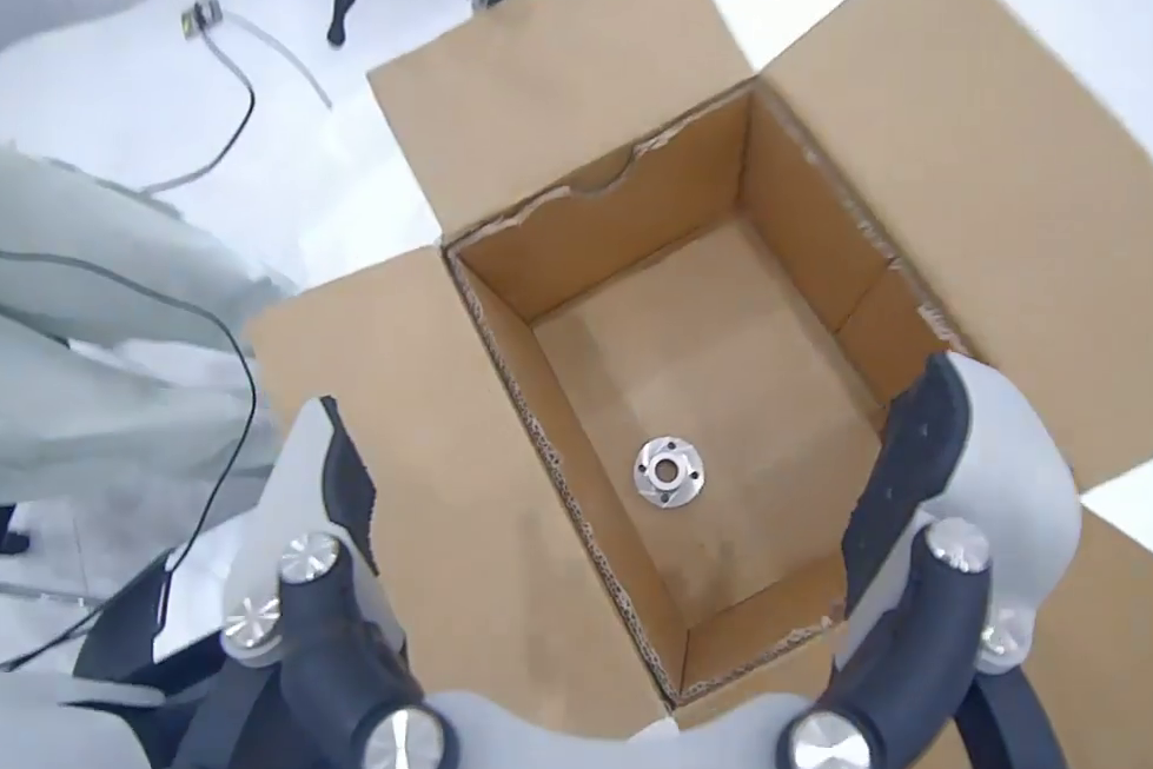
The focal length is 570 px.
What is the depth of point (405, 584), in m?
0.285
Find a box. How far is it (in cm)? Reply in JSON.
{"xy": [714, 253], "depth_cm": 49.5}
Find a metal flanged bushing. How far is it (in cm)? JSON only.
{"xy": [667, 469], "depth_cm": 45.1}
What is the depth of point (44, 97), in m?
1.466
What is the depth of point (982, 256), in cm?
28.9
